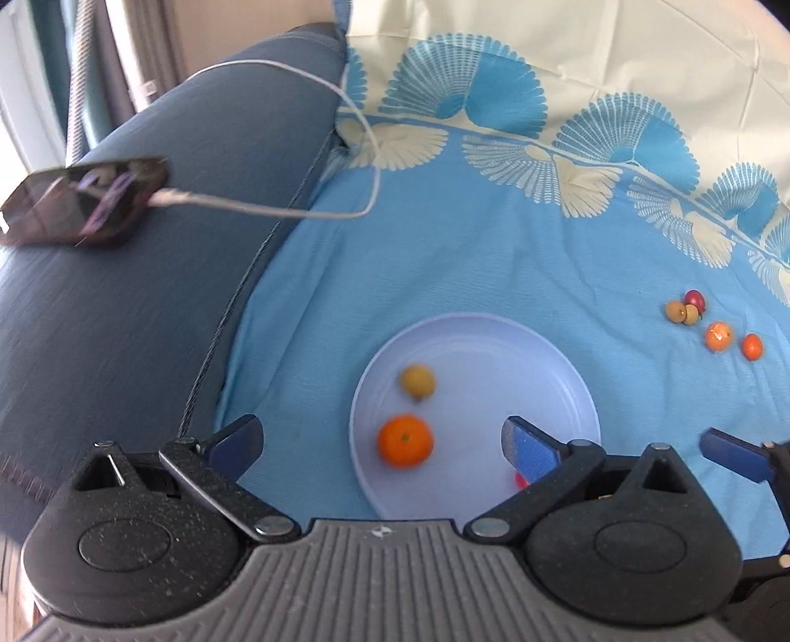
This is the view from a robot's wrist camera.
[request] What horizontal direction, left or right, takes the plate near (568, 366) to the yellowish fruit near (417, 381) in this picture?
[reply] Left.
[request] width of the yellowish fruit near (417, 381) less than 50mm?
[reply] Yes.
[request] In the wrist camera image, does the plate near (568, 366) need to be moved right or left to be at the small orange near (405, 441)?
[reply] Left.
